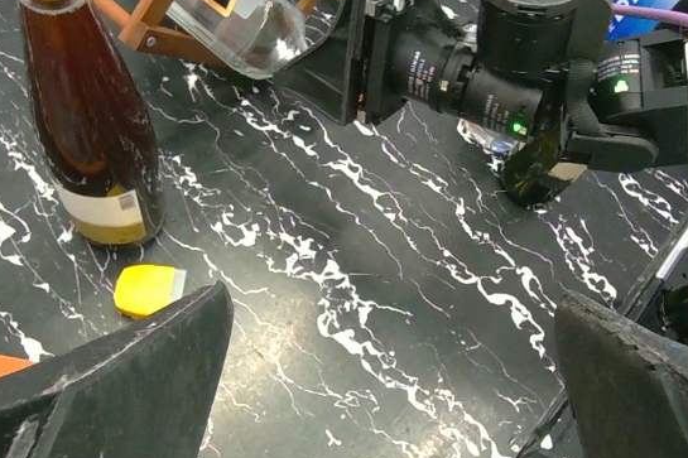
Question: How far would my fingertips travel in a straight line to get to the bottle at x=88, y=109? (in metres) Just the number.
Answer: 0.265

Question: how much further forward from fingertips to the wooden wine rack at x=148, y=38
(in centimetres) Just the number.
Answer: 27.2

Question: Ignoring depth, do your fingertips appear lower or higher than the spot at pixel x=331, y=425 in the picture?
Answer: higher

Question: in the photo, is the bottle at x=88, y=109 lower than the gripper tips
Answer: no

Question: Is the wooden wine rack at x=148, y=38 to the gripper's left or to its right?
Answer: left

